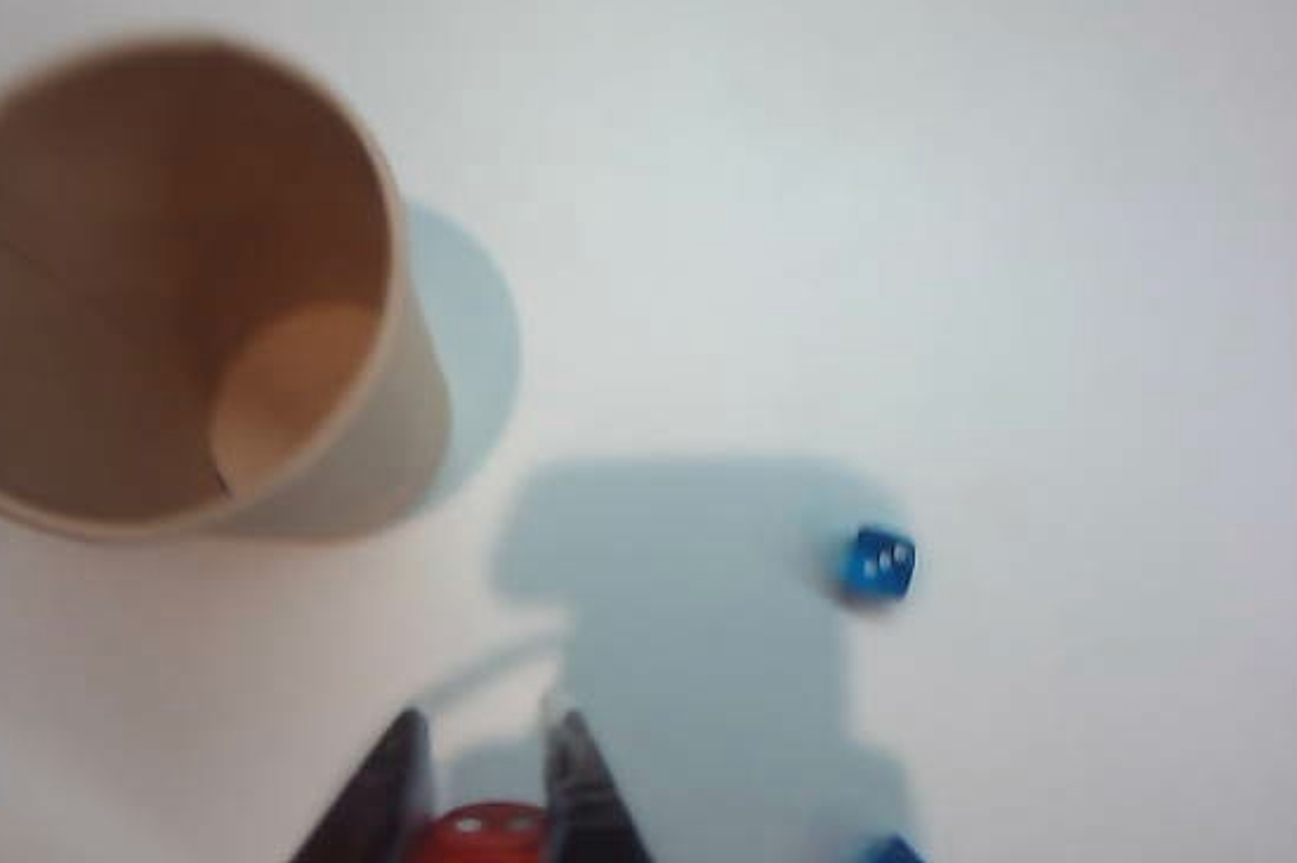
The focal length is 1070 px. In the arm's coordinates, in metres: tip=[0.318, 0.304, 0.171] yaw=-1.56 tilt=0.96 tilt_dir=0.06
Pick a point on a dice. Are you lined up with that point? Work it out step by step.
Dice: at (883, 557)
Spot straight below the gripper: (597, 740)
Offset right in the picture: about 0.059 m
Offset up in the picture: about 0.036 m
Picture right, in the arm's axes = (cos(yaw), sin(yaw)) = (cos(-1.56), sin(-1.56)) = (0.011, -1.000)
Picture up, in the arm's axes = (-sin(yaw), cos(yaw)) = (1.000, 0.011)
Move = offset right * picture right + offset up * picture up = 0.059 * (0.011, -1.000) + 0.036 * (1.000, 0.011) = (0.037, -0.059) m
Goal = tip + move = (0.318, 0.304) + (0.037, -0.059) = (0.355, 0.245) m
Distance to move = sqrt(0.037^2 + (-0.059)^2) = 0.070 m
Lined up (within 0.02 m)? 0.070 >= 0.02, so no
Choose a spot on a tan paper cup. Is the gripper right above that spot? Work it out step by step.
Tan paper cup: at (168, 338)
Spot straight below the gripper: (597, 740)
Offset right in the picture: about -0.088 m
Offset up in the picture: about 0.076 m
Picture right, in the arm's axes = (cos(yaw), sin(yaw)) = (cos(-1.56), sin(-1.56)) = (0.011, -1.000)
Picture up, in the arm's axes = (-sin(yaw), cos(yaw)) = (1.000, 0.011)
Move = offset right * picture right + offset up * picture up = -0.088 * (0.011, -1.000) + 0.076 * (1.000, 0.011) = (0.075, 0.089) m
Goal = tip + move = (0.318, 0.304) + (0.075, 0.089) = (0.393, 0.393) m
Distance to move = sqrt(0.075^2 + 0.089^2) = 0.116 m
Lined up (within 0.02 m)? 0.116 >= 0.02, so no
